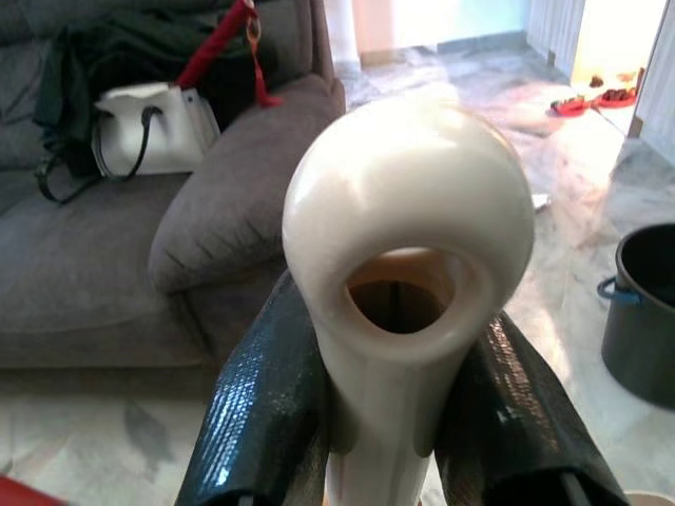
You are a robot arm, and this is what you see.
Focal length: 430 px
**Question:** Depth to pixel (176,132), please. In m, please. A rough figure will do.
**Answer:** 0.91 m.

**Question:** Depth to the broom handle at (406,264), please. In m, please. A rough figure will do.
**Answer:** 0.06 m.

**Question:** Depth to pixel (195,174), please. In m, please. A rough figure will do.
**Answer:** 0.77 m.

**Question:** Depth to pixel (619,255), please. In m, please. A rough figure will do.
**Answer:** 0.80 m.

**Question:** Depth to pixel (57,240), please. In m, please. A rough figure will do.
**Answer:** 0.82 m.

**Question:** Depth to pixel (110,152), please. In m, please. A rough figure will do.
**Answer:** 0.95 m.

